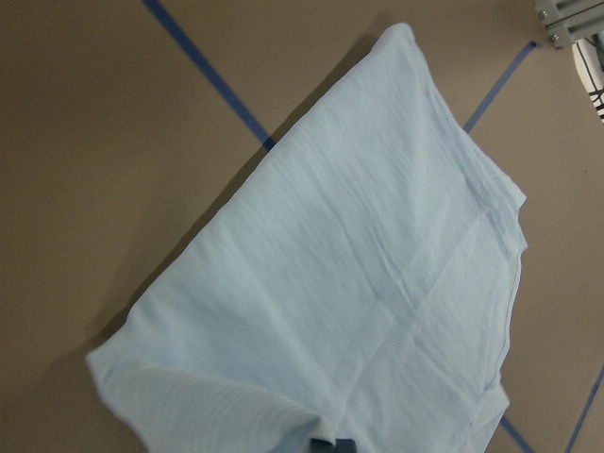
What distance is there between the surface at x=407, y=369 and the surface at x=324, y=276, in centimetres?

It's about 13.2 cm.

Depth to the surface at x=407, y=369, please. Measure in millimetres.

Roughly 420 mm from the viewpoint.

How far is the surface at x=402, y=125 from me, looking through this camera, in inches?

16.6 in from the camera.

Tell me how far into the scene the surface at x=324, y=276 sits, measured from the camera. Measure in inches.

About 14.8 in from the camera.

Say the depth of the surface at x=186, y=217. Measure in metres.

Maybe 0.319 m.

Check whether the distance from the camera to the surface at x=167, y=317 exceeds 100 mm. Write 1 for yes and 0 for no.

1

